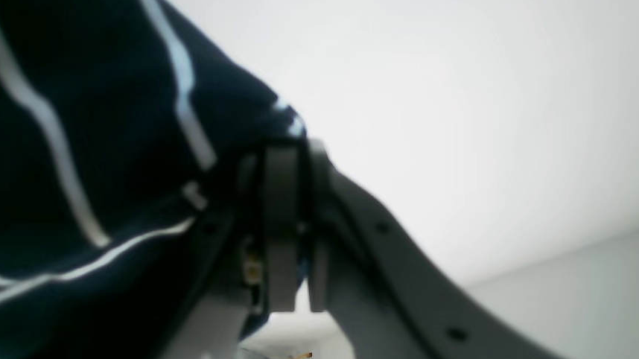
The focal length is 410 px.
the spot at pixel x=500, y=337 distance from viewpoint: 59 mm.
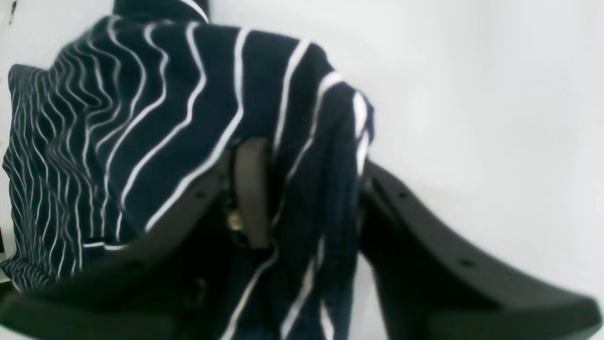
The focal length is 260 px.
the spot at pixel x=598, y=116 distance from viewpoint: 73 mm.
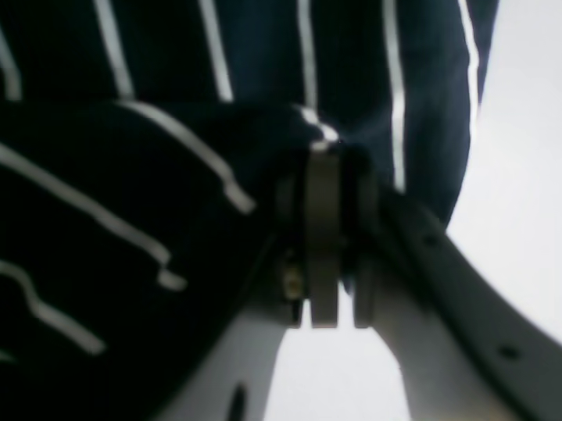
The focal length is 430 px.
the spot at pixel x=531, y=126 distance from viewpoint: 141 mm.
